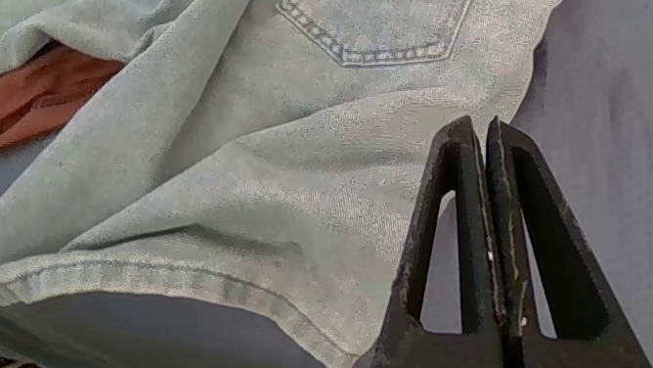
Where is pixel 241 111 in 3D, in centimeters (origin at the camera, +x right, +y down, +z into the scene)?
(-5.4, -4.8, 42.3)

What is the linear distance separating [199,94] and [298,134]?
83mm

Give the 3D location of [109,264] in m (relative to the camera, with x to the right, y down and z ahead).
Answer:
(-0.116, 0.043, 0.366)

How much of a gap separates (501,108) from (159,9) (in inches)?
9.16

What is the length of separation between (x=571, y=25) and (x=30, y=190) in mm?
370

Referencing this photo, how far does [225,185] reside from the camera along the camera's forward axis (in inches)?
14.10

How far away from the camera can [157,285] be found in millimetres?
361

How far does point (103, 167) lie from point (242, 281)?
0.363 ft

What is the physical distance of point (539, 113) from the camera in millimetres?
414

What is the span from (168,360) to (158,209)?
114 mm

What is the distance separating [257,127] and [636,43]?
0.905 feet

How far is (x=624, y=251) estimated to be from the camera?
37.5cm

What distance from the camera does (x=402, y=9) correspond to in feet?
1.321

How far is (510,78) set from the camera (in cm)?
36.7

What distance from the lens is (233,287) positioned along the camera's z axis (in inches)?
14.58

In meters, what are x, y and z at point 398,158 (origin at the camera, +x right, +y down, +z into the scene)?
(0.042, -0.015, 0.360)

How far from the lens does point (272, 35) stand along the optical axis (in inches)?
17.03

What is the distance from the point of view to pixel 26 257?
0.388 meters
